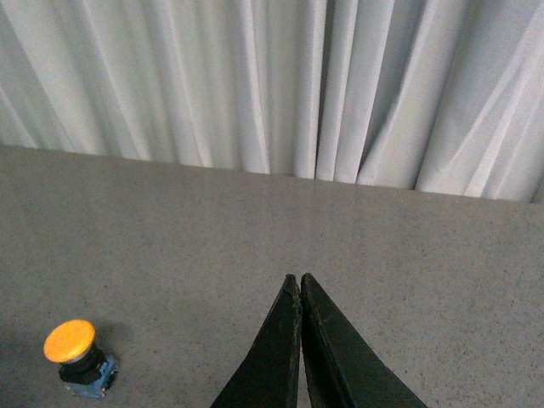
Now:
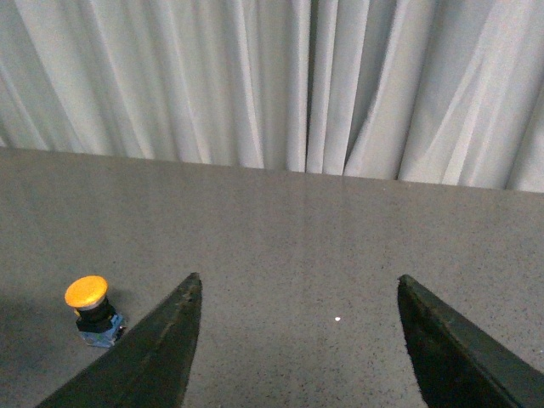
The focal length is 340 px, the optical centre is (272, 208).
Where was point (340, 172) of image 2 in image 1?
[353, 180]
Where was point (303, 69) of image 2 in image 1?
[317, 68]
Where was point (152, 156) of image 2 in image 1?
[149, 158]
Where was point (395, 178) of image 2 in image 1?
[413, 188]
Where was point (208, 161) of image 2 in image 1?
[209, 164]
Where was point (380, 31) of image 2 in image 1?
[406, 28]
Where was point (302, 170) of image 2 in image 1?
[311, 176]
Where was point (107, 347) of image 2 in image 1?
[96, 398]
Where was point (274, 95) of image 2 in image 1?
[282, 95]
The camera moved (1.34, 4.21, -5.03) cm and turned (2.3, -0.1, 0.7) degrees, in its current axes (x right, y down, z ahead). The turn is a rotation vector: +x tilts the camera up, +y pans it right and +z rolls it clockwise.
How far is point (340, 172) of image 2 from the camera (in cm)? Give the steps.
Match in image 1: (353, 180)
Lens distortion: small
Without the rotation = (353, 180) rotated by (-2.3, 0.1, -0.7) degrees = (353, 193)
Disparity in y = 193 - 172 = 21 px
Pixels from centre = 193 - 208 = -15 px
Depth = (focal length * move down - pixels from centre * move ahead) / disparity = (340 * 4.21 - (-15) * (-5.03)) / 21 = (1431.4 - 75.45) / 21 = 1355.95 / 21 = 64.6 cm
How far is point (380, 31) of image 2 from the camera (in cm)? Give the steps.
Match in image 1: (406, 28)
Lens distortion: small
Without the rotation = (406, 28) rotated by (-2.3, 0.1, -0.7) degrees = (402, 43)
Disparity in x = 402 - 380 = 22 px
Pixels from centre = 402 - 272 = 130 px
Depth = (focal length * move right - pixels from centre * move ahead) / disparity = (340 * 1.34 - 130 * (-5.03)) / 22 = (455.6 - (-653.9)) / 22 = 1109.5 / 22 = 50.4 cm
